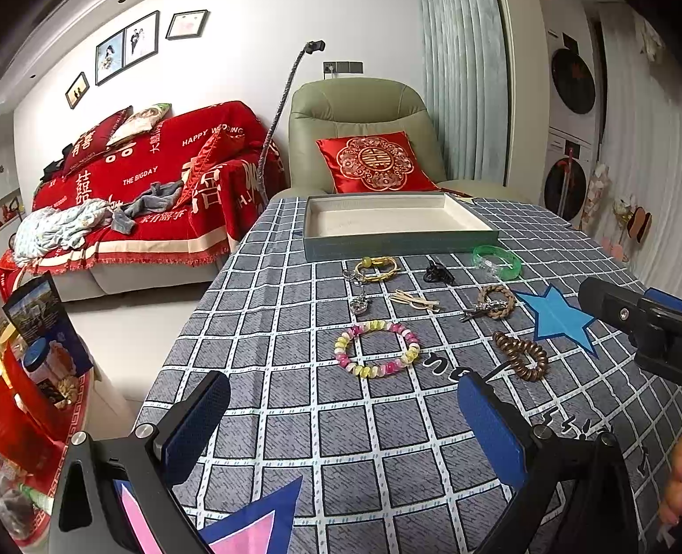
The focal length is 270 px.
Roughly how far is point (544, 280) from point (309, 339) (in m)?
0.327

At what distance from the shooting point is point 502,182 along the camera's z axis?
109.0 cm

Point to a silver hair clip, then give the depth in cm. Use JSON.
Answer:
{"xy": [483, 310], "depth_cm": 25.7}

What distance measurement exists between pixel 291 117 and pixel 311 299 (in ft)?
4.006

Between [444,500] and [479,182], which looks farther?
[479,182]

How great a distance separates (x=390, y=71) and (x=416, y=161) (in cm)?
95.6

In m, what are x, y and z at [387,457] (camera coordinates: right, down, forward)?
(0.030, 0.115, 0.144)

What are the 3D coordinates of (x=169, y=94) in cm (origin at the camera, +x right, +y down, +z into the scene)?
(-122.8, -134.2, 133.5)

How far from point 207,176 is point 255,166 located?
36.1 centimetres

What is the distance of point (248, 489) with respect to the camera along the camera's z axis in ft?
0.412

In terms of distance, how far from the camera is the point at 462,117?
1131mm

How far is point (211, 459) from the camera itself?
14.2 cm

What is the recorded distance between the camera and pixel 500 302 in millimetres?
258

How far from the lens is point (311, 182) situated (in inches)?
46.75

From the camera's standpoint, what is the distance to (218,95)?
1416mm

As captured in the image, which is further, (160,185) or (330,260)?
(160,185)

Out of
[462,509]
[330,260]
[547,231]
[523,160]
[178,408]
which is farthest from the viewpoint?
[523,160]

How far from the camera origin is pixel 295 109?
1.164 metres

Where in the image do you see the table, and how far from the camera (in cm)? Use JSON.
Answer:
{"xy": [296, 434], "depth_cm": 16.3}
